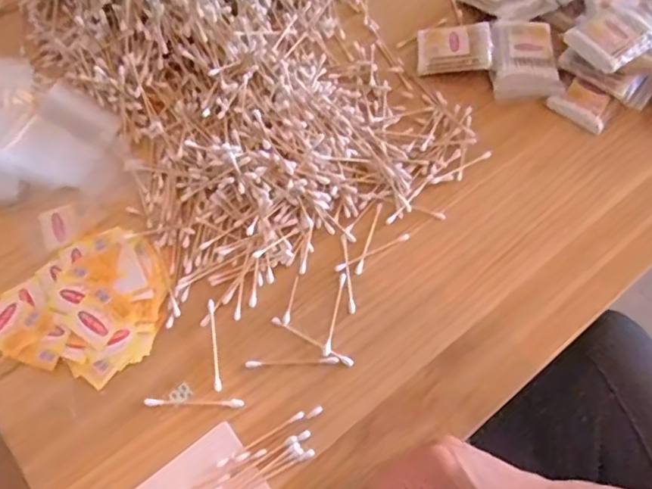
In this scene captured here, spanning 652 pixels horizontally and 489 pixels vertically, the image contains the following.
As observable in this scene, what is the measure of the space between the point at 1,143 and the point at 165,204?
0.161m

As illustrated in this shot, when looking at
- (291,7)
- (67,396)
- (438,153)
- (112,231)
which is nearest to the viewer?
(67,396)

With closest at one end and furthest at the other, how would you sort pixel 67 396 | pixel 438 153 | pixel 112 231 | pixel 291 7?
pixel 67 396 < pixel 112 231 < pixel 438 153 < pixel 291 7

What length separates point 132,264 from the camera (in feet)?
1.598

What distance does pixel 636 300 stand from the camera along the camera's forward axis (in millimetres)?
1105

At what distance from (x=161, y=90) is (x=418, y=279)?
1.022 ft

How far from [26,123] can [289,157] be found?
251 millimetres

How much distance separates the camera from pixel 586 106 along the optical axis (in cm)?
59.2

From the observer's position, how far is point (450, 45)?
1.986 feet

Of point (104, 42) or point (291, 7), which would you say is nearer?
point (104, 42)

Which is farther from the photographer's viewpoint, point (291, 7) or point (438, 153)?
point (291, 7)

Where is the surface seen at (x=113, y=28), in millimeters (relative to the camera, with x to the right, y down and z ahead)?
(-206, -209, 549)

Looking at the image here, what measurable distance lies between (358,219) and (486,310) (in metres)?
0.142

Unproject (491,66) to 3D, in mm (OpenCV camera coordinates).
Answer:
(174, -186, 594)

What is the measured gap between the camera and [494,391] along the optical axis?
482 millimetres

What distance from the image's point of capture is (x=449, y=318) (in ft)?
1.654

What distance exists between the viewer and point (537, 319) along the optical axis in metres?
0.516

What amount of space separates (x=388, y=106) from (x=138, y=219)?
27.4 cm

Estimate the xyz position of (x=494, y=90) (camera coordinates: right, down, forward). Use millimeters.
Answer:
(179, -163, 600)

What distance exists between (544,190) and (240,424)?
371mm

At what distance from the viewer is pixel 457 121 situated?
57.7cm

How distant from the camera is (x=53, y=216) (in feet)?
1.694
